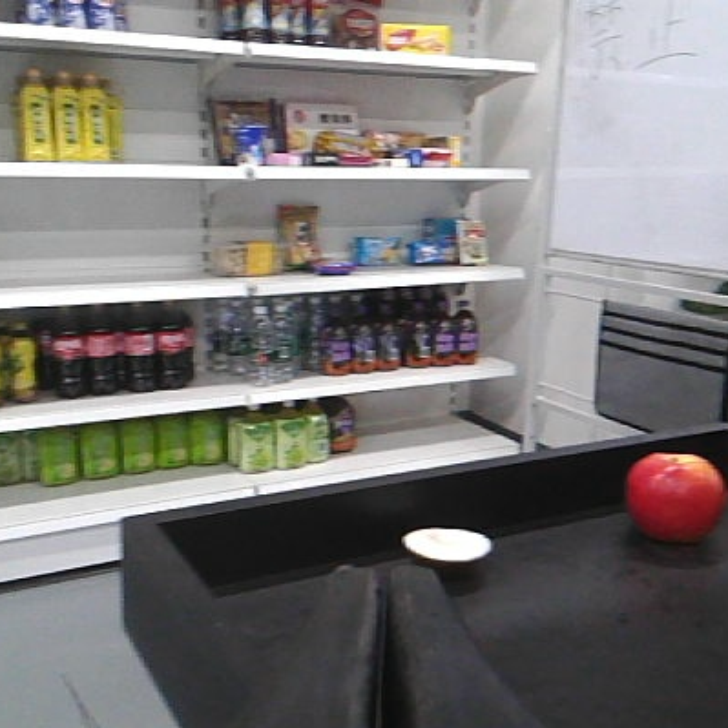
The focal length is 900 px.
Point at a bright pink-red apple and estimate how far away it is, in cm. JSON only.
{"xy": [676, 493], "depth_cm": 87.5}
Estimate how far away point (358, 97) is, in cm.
270.5
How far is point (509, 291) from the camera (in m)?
2.906
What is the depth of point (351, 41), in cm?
256.3
